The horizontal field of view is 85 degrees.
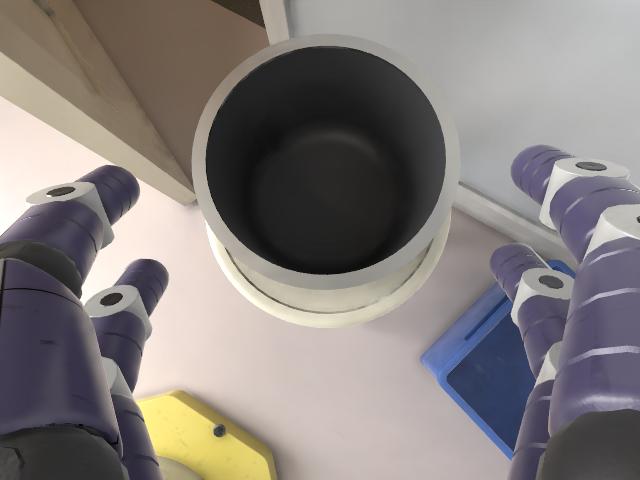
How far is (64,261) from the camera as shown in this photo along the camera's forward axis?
0.111m

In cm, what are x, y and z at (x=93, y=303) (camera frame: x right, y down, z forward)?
(-11.4, 3.2, 17.7)

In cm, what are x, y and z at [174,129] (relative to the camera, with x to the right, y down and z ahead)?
(-35.5, -26.9, 85.4)

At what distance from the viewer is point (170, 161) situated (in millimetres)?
763

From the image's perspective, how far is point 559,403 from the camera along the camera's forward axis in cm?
6.5

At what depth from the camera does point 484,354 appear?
748 mm

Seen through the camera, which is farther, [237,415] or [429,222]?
[237,415]

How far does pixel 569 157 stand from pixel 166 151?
805mm

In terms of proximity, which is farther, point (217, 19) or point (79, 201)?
point (217, 19)

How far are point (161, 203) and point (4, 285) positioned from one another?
0.803 m

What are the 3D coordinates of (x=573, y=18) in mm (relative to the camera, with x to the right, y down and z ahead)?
(232, -203, 320)

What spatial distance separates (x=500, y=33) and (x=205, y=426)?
801 mm

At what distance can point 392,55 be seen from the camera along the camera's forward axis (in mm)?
245

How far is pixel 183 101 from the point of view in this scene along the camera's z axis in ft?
2.836

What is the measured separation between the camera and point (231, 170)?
0.295 meters

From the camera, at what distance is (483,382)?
0.740 meters

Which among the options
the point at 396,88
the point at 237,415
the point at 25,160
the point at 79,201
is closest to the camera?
the point at 79,201

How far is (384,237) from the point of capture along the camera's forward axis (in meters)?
0.340

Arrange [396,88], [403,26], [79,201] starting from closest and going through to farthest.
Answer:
[79,201] < [396,88] < [403,26]

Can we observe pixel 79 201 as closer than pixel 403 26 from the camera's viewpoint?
Yes

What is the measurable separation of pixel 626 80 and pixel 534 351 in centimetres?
35.4

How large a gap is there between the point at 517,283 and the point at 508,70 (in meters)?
0.335

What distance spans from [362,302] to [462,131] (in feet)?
1.221
